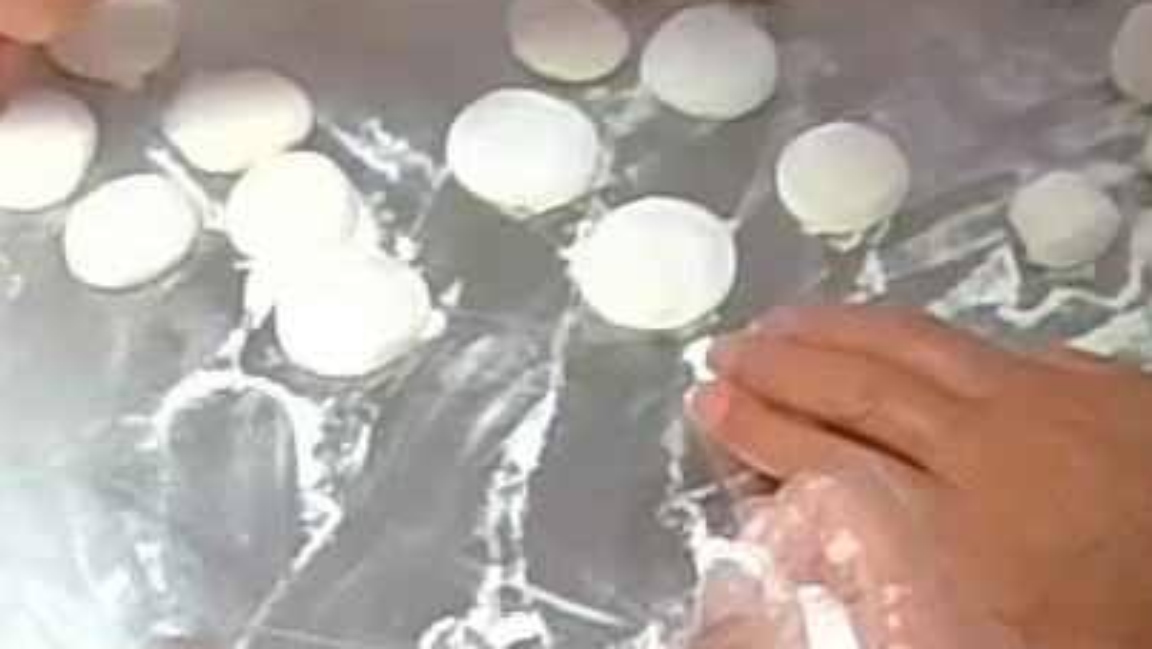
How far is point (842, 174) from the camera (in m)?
0.496
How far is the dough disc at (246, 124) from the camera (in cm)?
50.2
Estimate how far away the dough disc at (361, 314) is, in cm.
47.3
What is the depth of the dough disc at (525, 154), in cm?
50.2
